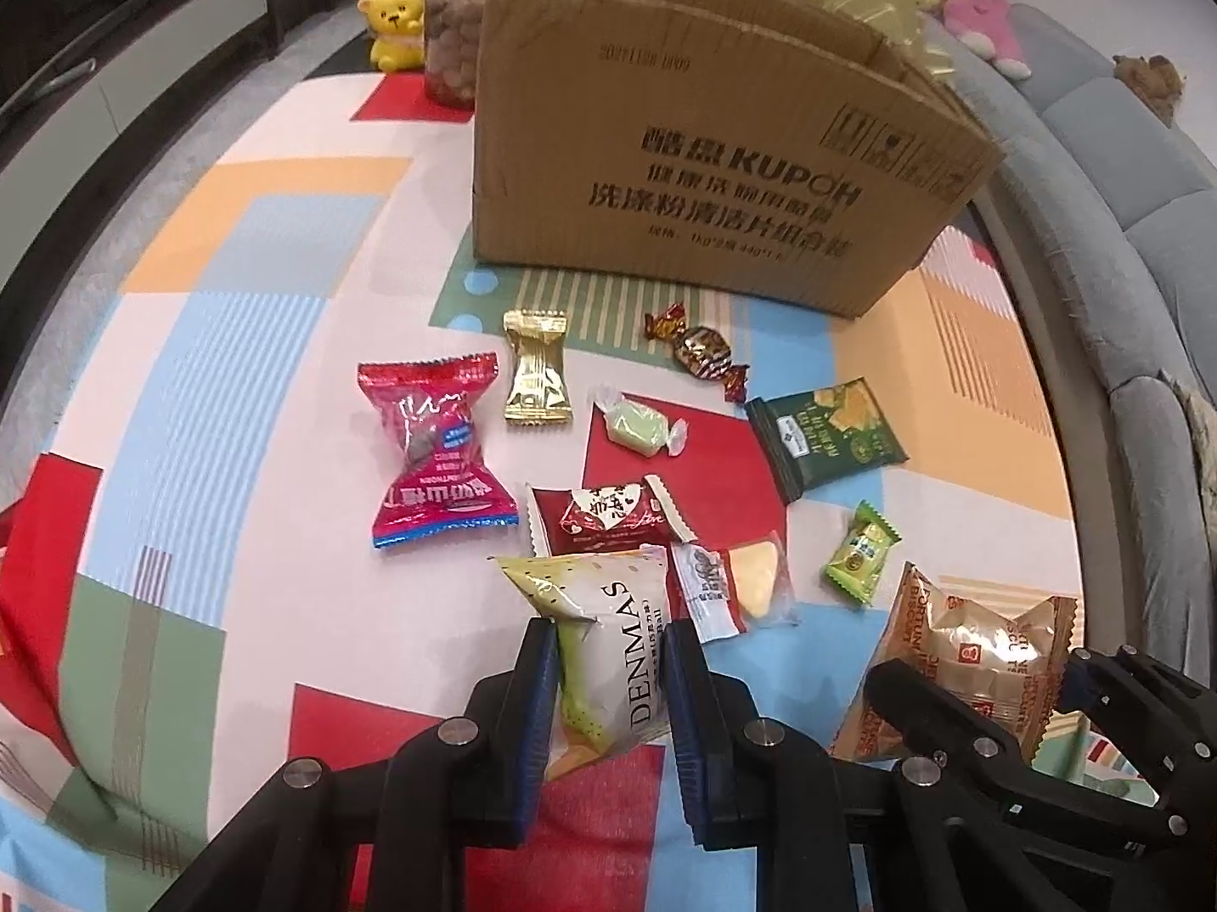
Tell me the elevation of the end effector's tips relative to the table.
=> I'd estimate 2.9 inches.
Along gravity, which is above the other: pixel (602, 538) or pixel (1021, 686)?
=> It's pixel (1021, 686).
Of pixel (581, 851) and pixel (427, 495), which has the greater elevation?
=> Pixel (427, 495) is higher.
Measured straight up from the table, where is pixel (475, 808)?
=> It's 5.0 inches up.
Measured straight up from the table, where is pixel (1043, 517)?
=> Its height is 0.0 inches.
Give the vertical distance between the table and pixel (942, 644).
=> Its height is 3.9 inches.
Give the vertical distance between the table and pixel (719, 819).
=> It's 5.3 inches up.
